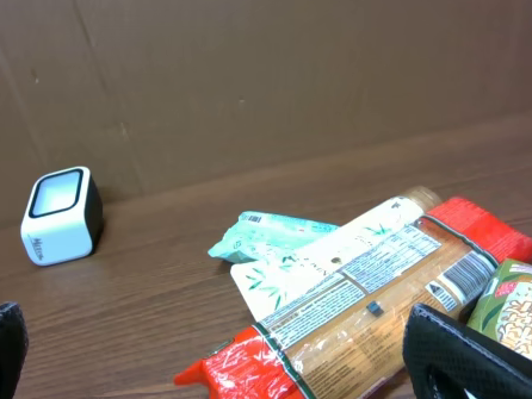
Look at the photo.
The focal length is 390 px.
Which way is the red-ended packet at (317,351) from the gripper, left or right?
right
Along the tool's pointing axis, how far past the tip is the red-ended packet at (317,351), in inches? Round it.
4
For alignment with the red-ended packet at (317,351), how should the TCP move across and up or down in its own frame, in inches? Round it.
3 right / 5 down
